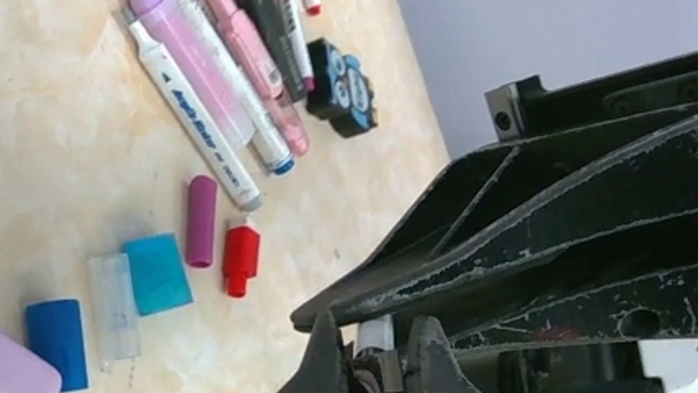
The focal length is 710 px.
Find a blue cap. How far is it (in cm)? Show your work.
Pixel: (161, 289)
Edges: (147, 238), (166, 309)
Size in the image = sqrt((166 - 147)^2 + (309 - 238)^2) = 73 px
Actual size ≈ 3.0 cm
Depth = focal length * actual size / size in the image = 710 * 3.0 / 73 = 29.2 cm
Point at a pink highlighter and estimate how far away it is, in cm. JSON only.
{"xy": [239, 33], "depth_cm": 37.7}
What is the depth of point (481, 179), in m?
0.20
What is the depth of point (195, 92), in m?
0.34
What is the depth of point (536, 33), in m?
0.69
